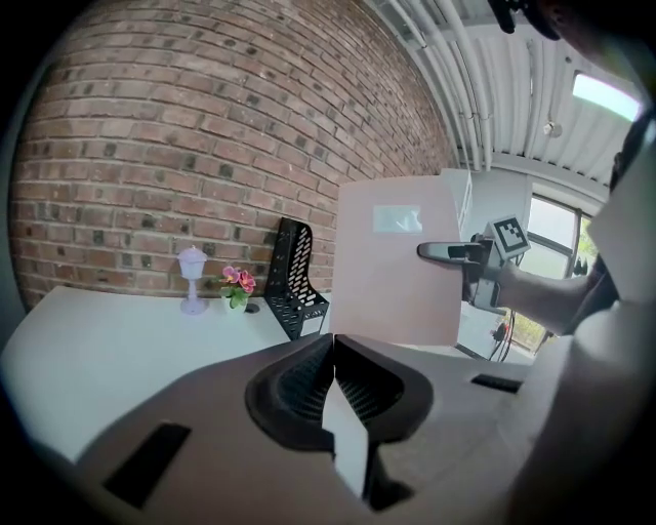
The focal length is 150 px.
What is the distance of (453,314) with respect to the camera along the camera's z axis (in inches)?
8.16

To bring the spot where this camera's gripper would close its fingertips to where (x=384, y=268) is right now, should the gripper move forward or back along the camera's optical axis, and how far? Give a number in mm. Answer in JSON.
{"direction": "forward", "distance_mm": 160}

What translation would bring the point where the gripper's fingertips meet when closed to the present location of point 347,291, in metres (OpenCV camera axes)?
(0.028, 0.008, 0.183)

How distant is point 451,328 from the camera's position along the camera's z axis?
207 millimetres

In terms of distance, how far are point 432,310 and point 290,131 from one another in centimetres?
61.7

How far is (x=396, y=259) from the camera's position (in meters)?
0.26

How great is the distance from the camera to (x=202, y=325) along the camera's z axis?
0.33 m

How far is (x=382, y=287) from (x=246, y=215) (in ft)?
1.43

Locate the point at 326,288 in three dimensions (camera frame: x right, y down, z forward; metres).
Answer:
(-0.014, 0.145, 0.775)

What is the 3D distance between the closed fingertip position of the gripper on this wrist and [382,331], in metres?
0.19

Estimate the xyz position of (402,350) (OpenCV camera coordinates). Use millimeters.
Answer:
(40, 50, 73)

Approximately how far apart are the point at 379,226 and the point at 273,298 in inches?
15.85

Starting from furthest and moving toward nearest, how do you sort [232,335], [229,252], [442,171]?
[442,171]
[229,252]
[232,335]

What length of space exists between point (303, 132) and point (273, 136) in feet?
0.37

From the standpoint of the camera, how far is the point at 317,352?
79 mm

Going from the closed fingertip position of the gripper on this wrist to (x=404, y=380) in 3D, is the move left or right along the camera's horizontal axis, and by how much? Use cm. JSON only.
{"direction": "right", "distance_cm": 2.1}

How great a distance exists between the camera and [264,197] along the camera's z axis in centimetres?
45.4

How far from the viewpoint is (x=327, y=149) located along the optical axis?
0.52 metres

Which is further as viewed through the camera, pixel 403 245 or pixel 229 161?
pixel 229 161

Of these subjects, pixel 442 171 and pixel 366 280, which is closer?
pixel 366 280

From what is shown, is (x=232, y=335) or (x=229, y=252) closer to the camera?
(x=232, y=335)

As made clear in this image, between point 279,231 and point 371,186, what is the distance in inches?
12.91

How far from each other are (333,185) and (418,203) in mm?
417

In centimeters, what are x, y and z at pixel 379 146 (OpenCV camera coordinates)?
(25.7, -58.1, 66.2)

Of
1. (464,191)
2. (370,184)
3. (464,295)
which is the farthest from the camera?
(464,191)

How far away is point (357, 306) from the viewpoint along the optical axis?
282mm

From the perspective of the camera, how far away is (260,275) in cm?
53.6
